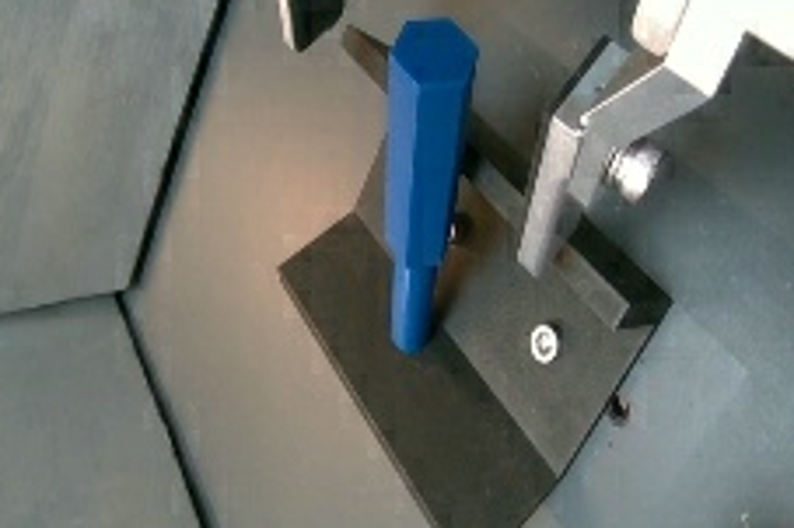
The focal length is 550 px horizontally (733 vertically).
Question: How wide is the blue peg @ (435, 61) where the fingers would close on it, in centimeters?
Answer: I'd estimate 2.1 cm.

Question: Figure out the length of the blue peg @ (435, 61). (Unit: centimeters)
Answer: Around 9.4 cm long.

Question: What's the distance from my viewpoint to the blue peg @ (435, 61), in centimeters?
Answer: Its depth is about 13.4 cm.

